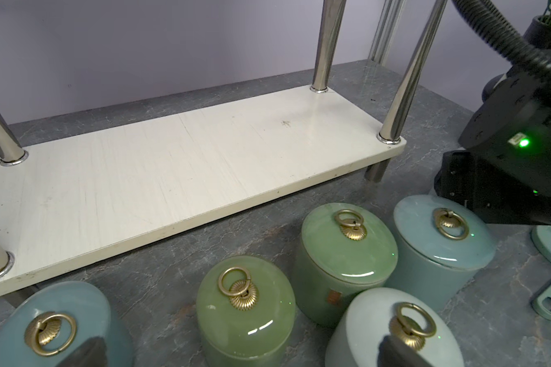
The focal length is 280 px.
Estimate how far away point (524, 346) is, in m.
0.262
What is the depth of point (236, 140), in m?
0.372
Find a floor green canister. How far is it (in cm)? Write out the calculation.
Location: (245, 296)
Edges: (198, 321), (294, 321)
Apparent size = 294 - 198 = 96 px
Real size ≈ 6.9 cm
Depth = focal length * real size / apparent size = 280 * 6.9 / 96 = 20.1 cm
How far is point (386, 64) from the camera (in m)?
0.771
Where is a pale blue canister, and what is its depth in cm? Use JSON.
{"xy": [445, 239], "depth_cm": 24.4}
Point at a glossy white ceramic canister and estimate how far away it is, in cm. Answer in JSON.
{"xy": [370, 319], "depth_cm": 19.6}
